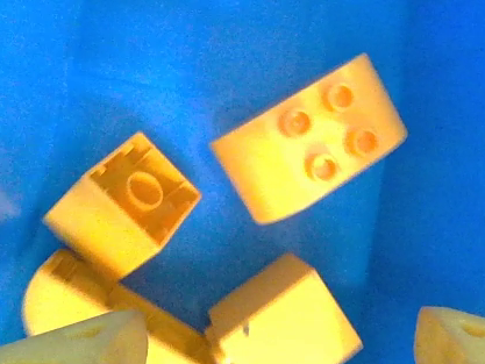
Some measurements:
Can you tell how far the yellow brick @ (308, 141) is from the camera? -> 14.1 cm
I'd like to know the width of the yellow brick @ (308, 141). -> 3.2 cm
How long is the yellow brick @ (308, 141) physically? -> 5.7 cm
